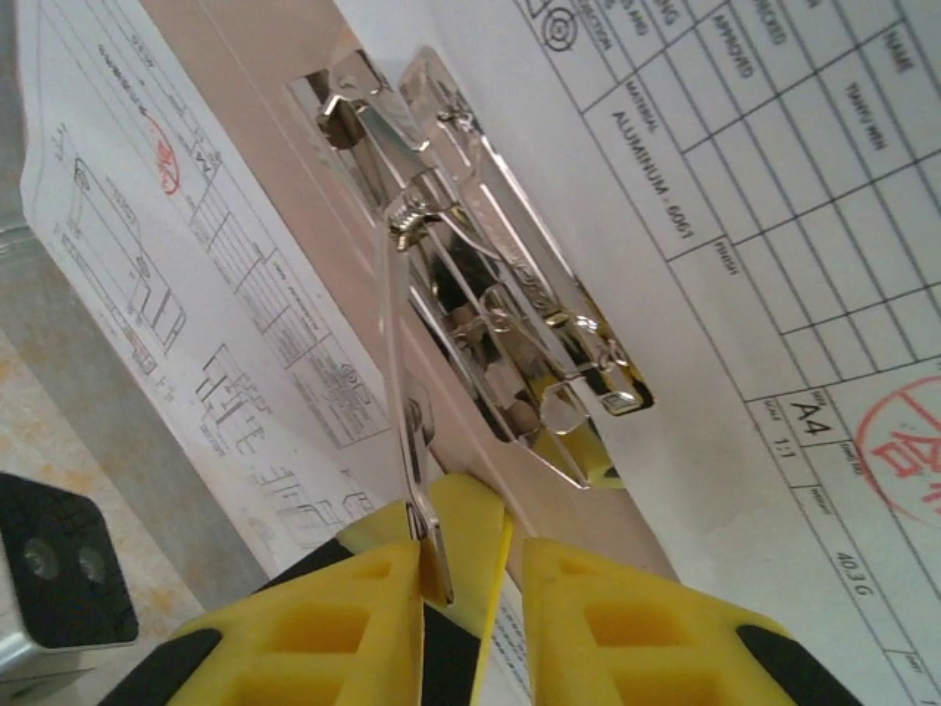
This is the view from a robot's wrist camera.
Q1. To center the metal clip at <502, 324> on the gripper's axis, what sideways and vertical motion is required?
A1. Right by 0.5 centimeters, up by 2.8 centimeters

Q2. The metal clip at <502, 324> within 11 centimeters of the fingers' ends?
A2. Yes

